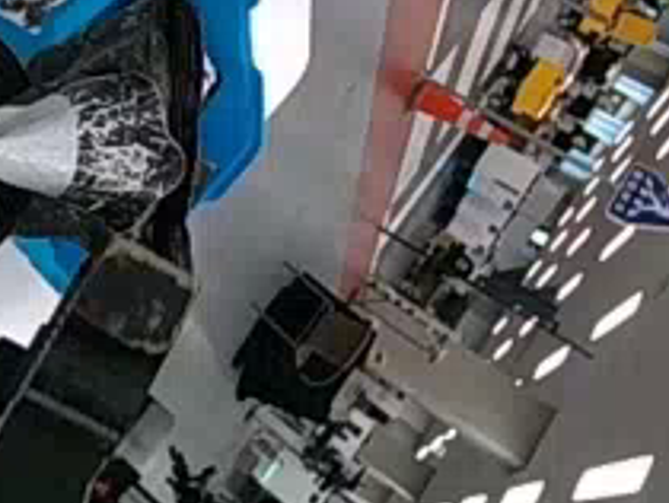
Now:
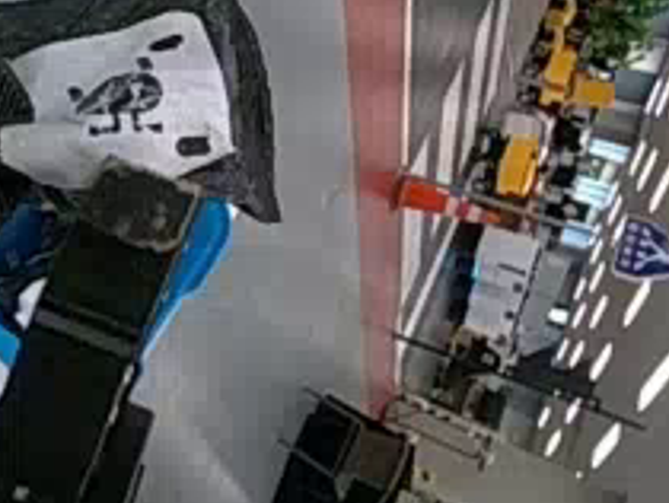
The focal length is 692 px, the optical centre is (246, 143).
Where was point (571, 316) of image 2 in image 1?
[551, 240]
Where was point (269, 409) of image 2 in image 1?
[248, 275]
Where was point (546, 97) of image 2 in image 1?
[586, 24]
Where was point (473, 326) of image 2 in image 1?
[454, 232]
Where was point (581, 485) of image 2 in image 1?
[518, 391]
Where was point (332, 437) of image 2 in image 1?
[302, 312]
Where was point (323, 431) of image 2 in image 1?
[295, 305]
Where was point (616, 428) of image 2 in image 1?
[565, 349]
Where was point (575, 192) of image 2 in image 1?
[587, 124]
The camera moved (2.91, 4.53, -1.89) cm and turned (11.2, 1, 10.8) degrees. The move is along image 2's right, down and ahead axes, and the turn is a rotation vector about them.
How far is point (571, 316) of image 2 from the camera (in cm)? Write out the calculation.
Match in image 1: (551, 240)
Lens distortion: small
With the camera's turn undone = (551, 240) rotated by (-11.2, -1, -10.8) degrees = (574, 320)
Shift in y = 320 − 316 = 4 px, too small to triangulate
Estimated depth ≈ 932.1 cm
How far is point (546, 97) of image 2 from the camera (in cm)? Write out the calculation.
Match in image 1: (586, 24)
Lens distortion: small
With the camera's turn undone = (586, 24) rotated by (-11.2, -1, -10.8) degrees = (549, 102)
Shift in y = 102 − 97 = 5 px, too small to triangulate
Estimated depth ≈ 957.1 cm
